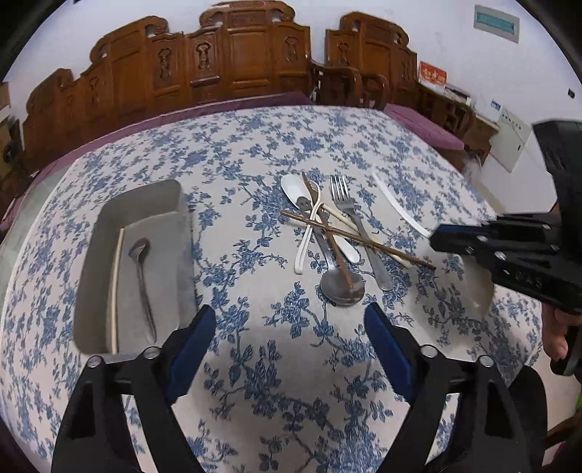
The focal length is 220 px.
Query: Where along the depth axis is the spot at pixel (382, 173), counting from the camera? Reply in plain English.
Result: Along the camera's viewing axis, the spot at pixel (382, 173) is 0.368 metres out.
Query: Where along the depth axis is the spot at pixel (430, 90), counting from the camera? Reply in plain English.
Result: Along the camera's viewing axis, the spot at pixel (430, 90) is 0.989 metres out.
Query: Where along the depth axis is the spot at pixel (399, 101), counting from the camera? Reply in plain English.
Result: Along the camera's viewing axis, the spot at pixel (399, 101) is 1.167 metres out.
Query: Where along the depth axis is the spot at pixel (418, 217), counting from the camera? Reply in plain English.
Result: Along the camera's viewing axis, the spot at pixel (418, 217) is 0.300 metres out.
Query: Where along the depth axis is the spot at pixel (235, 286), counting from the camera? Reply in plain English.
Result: Along the camera's viewing axis, the spot at pixel (235, 286) is 0.221 metres out.
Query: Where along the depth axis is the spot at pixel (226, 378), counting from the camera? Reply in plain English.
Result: Along the camera's viewing axis, the spot at pixel (226, 378) is 0.163 metres out.
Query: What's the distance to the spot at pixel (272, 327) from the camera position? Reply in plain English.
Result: The distance from the camera to the spot at pixel (272, 327) comes out to 0.196 metres.
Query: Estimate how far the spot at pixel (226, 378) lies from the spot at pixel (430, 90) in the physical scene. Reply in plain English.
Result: Going straight from the spot at pixel (430, 90) to the spot at pixel (226, 378) covers 1.725 metres.
